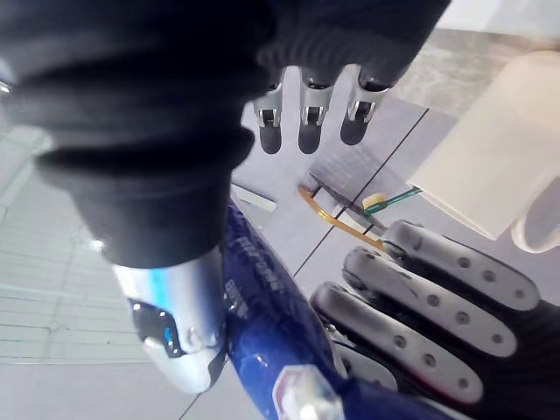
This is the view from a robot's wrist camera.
what is distance of the spot at (x=60, y=81) to the camera
No need to be exact. Answer: 0.04 m.
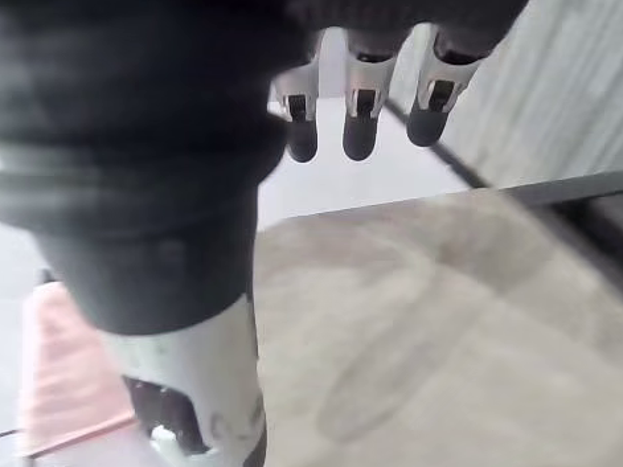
what is distance of the spot at (x=484, y=238) to the camera
No need to be exact. Answer: 0.17 m.
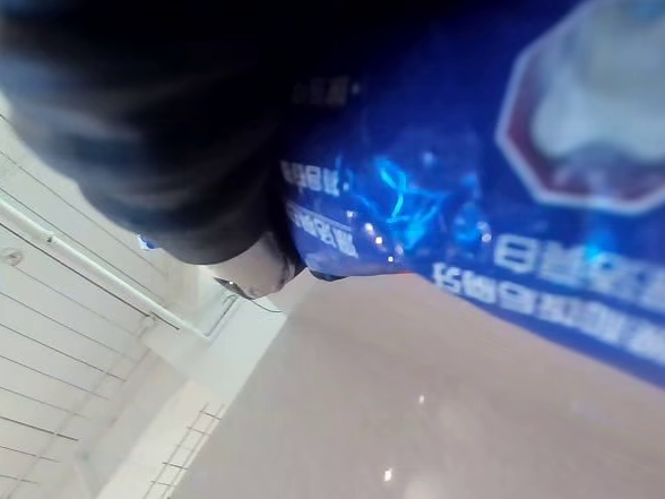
what is distance of the spot at (x=266, y=284) to the camera
No need to be exact. Answer: 0.10 m.
